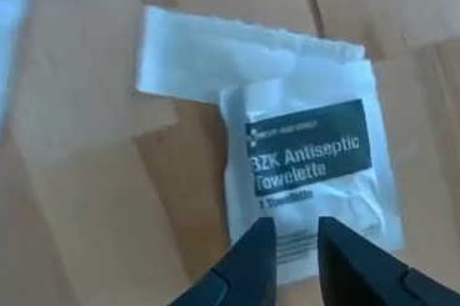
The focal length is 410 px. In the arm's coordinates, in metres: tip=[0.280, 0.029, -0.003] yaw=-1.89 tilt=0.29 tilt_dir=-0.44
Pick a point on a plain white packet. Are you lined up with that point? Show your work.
Plain white packet: at (231, 49)
Going straight down, the gripper lands at: (303, 233)
Error right in the image ≈ -0.020 m
Error up in the image ≈ 0.051 m
Image right, in the arm's axes = (cos(yaw), sin(yaw)) = (cos(-1.89), sin(-1.89)) = (-0.314, -0.949)
Image up, in the arm's axes = (-sin(yaw), cos(yaw)) = (0.949, -0.314)
Move = error right × image right + error up × image up = -0.020 × (-0.314, -0.949) + 0.051 × (0.949, -0.314) = (0.055, 0.003) m
Goal = tip + move = (0.280, 0.029) + (0.055, 0.003) = (0.335, 0.032) m
Length of the move = √(0.055² + 0.003²) = 0.055 m
Lined up (within 0.02 m)? 0.055 ≥ 0.02, so no
